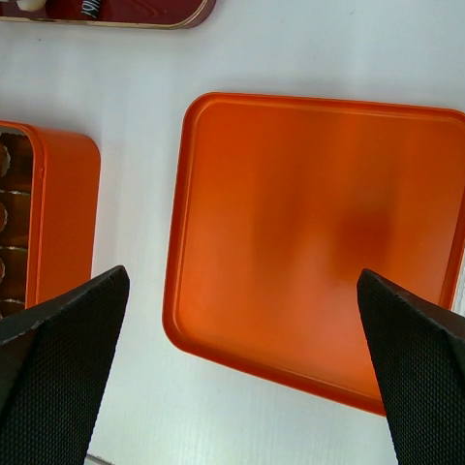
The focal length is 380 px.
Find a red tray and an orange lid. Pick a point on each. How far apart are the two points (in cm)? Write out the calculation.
Red tray: at (125, 18), depth ≈ 27.8 cm
Orange lid: at (303, 193), depth ≈ 24.6 cm
Difference across the image ≈ 18.3 cm
Depth difference = 27.8 − 24.6 = 3.2 cm
Total distance = √(difference across the image² + depth difference²) = √(18.3² + 3.2²) = 18.6 cm
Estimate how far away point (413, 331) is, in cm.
10.1
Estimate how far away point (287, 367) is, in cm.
26.2
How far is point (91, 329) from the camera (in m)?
0.116
